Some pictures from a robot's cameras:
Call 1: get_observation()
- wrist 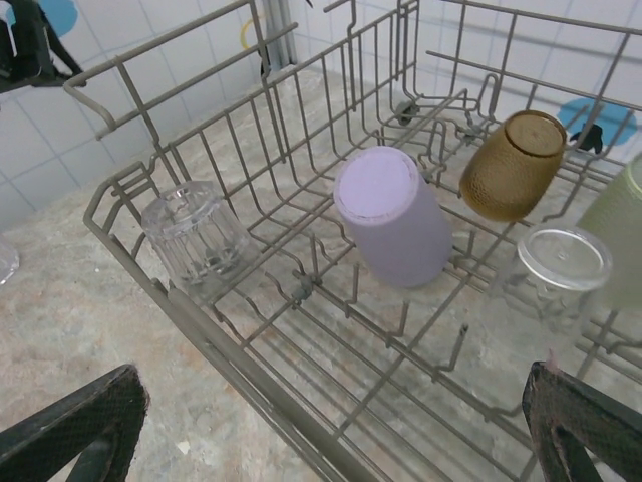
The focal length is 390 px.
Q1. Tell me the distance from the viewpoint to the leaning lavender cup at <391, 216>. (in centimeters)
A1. By my estimate, the leaning lavender cup at <391, 216> is 25.8 cm from the camera.

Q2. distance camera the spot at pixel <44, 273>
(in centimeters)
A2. In camera coordinates, the spot at pixel <44, 273> has a depth of 46.4 cm.

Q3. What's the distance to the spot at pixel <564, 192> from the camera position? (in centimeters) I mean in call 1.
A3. The spot at pixel <564, 192> appears at a camera distance of 46.0 cm.

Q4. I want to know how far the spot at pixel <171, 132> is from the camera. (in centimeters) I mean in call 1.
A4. Along the camera's viewing axis, the spot at pixel <171, 132> is 70.7 cm out.

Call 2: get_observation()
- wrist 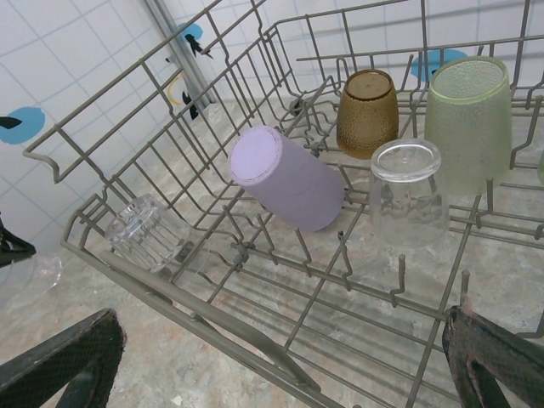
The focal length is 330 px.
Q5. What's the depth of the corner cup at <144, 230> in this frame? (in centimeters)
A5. Looking through the camera, the corner cup at <144, 230> is about 35.0 cm away.

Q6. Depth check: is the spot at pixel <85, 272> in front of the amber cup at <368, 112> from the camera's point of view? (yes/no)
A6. No

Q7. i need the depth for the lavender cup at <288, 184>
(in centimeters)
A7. The distance between the lens and the lavender cup at <288, 184> is 30.9 cm.

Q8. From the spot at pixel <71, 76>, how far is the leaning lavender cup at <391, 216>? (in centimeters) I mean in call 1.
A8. A straight line from the spot at pixel <71, 76> to the leaning lavender cup at <391, 216> would be 31.5 cm long.

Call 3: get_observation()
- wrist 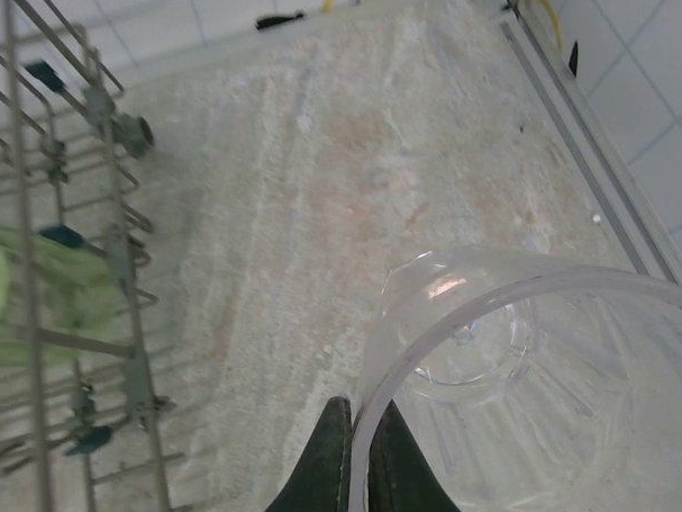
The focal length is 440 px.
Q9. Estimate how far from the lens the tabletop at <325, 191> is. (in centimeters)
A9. The camera is separated from the tabletop at <325, 191> by 35.2 cm.

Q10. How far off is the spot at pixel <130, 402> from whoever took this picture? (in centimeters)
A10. The picture puts the spot at pixel <130, 402> at a depth of 22.9 cm.

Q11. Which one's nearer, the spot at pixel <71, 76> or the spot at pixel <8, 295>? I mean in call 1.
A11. The spot at pixel <71, 76> and the spot at pixel <8, 295> differ in depth, and the closer of them is the spot at pixel <71, 76>.

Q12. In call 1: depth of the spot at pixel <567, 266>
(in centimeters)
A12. The camera depth at the spot at pixel <567, 266> is 25.2 cm.

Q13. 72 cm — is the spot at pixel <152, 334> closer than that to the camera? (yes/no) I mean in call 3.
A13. Yes

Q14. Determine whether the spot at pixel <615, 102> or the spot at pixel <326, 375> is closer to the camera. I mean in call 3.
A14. Looking at the spot at pixel <615, 102> and the spot at pixel <326, 375>, the camera sits closer to the spot at pixel <326, 375>.

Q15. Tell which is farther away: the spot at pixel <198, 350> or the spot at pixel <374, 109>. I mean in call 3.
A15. Given the spot at pixel <198, 350> and the spot at pixel <374, 109>, the farther one from the lens is the spot at pixel <374, 109>.

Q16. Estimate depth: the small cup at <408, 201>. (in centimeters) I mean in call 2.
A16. By my estimate, the small cup at <408, 201> is 28.0 cm from the camera.

